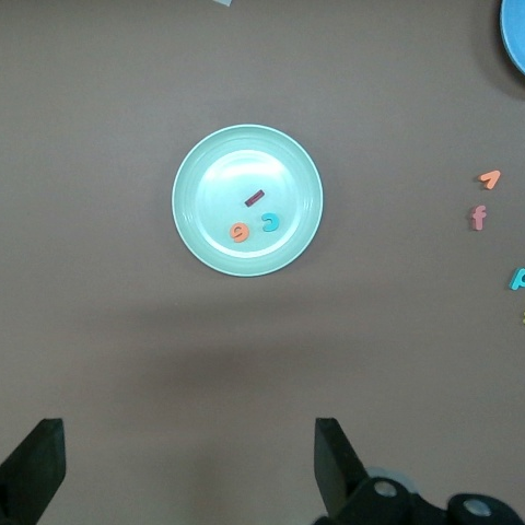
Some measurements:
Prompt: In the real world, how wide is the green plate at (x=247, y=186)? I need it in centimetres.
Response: 19.6cm.

